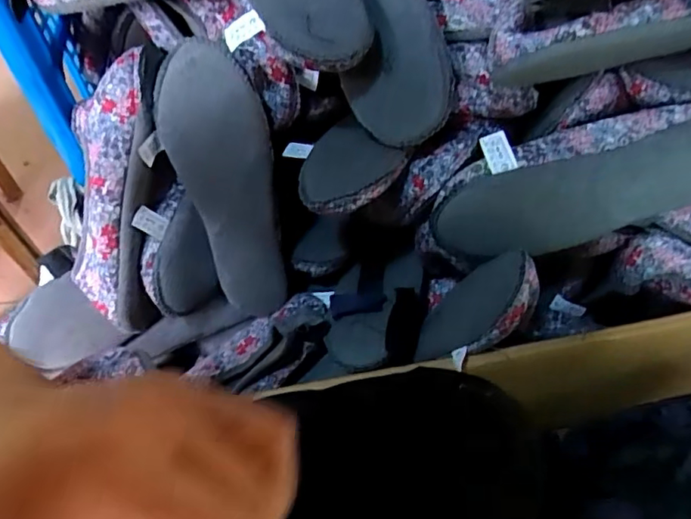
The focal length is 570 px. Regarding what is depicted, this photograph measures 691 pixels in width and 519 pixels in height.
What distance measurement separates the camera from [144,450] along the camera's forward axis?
165 mm

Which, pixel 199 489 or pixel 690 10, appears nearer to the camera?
pixel 199 489

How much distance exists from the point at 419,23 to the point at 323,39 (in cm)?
8.4

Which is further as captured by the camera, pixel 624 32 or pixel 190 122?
pixel 190 122

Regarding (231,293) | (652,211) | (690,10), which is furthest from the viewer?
(231,293)

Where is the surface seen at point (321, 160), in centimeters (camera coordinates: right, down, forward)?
(-2.1, -8.7, 49.5)

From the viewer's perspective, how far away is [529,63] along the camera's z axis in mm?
419

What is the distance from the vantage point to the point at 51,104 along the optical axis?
19.63 inches

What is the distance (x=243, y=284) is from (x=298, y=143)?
14.5 cm

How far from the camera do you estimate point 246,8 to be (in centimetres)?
43.5

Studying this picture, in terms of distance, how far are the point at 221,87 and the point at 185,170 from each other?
0.266 ft

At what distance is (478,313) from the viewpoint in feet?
1.534

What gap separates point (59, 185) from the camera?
0.585 m

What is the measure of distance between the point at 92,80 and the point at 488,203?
41.2cm

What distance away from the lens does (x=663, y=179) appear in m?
0.440

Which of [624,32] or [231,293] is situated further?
[231,293]

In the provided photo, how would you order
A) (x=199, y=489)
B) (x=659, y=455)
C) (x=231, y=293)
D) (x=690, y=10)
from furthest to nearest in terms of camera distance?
(x=659, y=455) → (x=231, y=293) → (x=690, y=10) → (x=199, y=489)

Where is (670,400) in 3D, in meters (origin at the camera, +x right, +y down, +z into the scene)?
(0.409, 0.177, 0.712)

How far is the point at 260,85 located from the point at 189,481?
1.289 feet

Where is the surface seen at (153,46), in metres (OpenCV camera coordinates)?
(-0.178, -0.197, 0.524)

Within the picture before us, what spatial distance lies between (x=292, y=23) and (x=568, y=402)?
1.536 feet

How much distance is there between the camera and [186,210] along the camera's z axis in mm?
534

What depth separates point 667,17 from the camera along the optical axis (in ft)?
1.346
